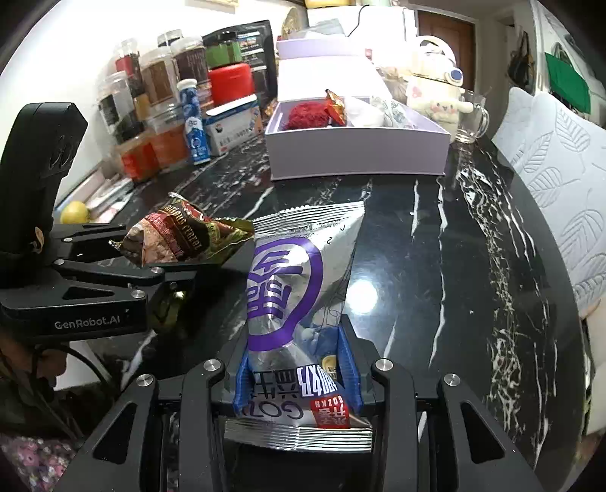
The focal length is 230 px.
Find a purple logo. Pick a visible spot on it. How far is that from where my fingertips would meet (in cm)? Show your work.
Where the fingertips would meet: pixel (300, 322), depth ≈ 12.9 cm
Purple logo: pixel (268, 291), depth ≈ 8.7 cm
Forward = object depth − fingertip depth = 8.7 − 12.9 = -4.2 cm
Right of the fingertips ≈ -1.2 cm
Down from the fingertips ≈ -2.4 cm
Straight-line distance = √(forward² + right² + down²) = √((-4.2)² + (-1.2)² + (-2.4)²) = 5.0 cm
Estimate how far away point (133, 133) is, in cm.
28.1
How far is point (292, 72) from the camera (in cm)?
39.9
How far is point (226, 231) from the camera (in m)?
0.15
